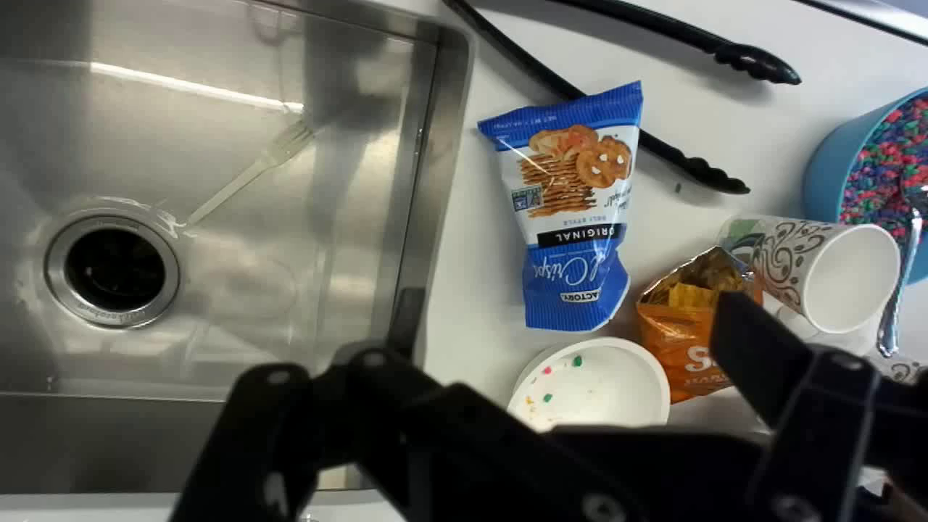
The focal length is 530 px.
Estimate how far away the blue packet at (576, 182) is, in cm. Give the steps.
Actual span ≈ 16.2 cm
Opposite edges: (559, 104), (608, 320)
Span in pixels = √((608 - 559)² + (320 - 104)²) = 221 px
Depth = focal length · actual span / span in pixels = 530 · 16.2 / 221 = 38.9 cm
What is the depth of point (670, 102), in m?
0.438
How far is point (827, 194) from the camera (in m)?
0.449
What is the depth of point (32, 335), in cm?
55.2
